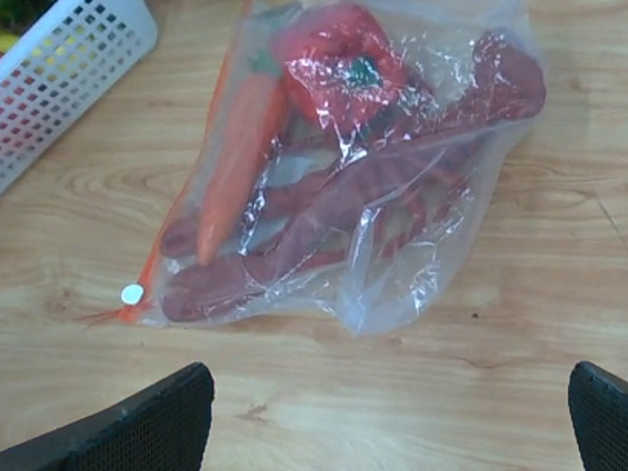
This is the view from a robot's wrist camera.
Input: From the wrist camera's view, which side of the carrot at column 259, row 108 faces toward the gripper: right or left?
Output: Right.
Input: Swiping the carrot away from the gripper: right or left, from the camera's view?
Output: Left.
